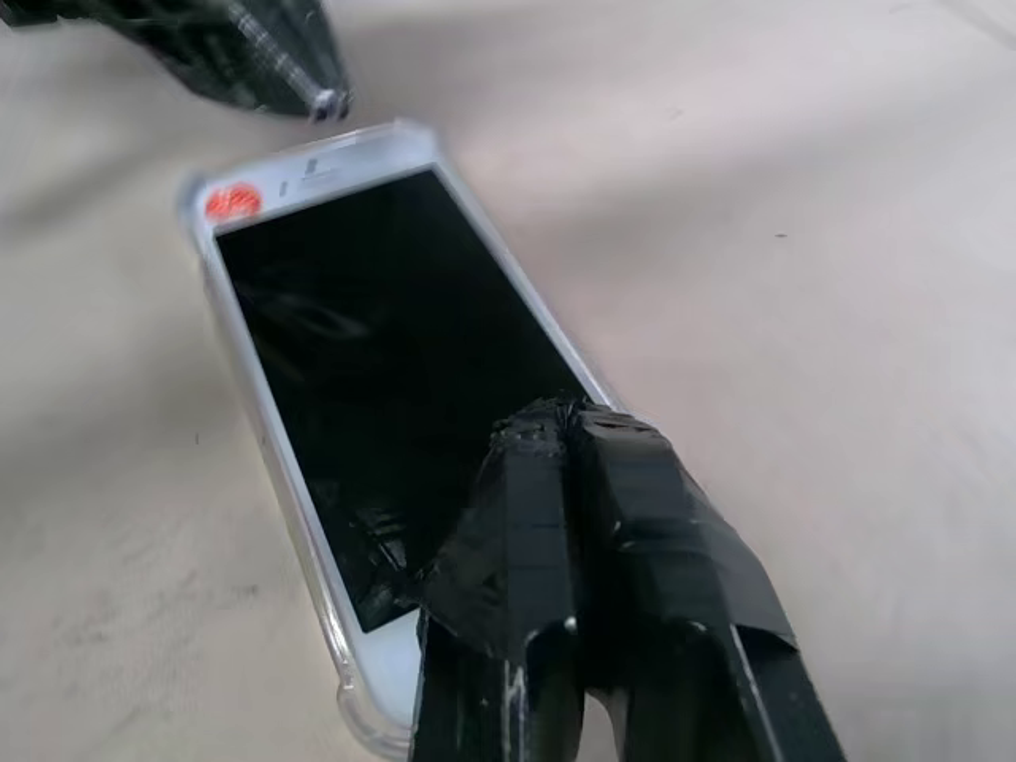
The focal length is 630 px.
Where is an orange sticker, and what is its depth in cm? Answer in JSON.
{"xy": [230, 202], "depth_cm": 15.5}
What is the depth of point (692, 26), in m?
0.206
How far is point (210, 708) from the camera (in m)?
0.105
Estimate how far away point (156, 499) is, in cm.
12.4
